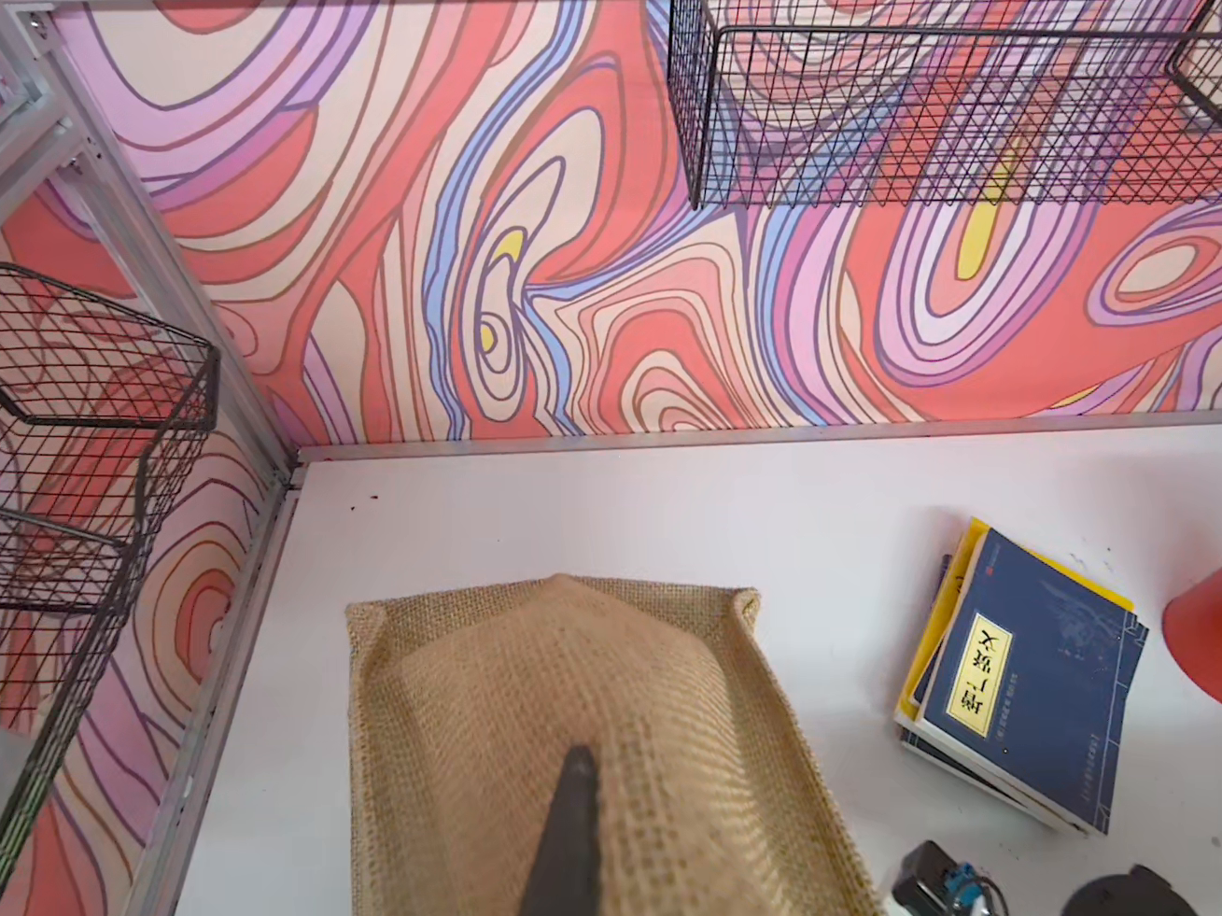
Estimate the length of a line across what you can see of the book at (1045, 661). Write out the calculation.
True size ≈ 19.9 cm
Endpoints: (979, 786), (1088, 581)
Size in the image = √((1088 - 979)² + (786 - 581)²) = 232 px
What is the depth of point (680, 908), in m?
0.067
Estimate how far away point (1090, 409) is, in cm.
75.6
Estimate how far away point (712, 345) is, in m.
0.678
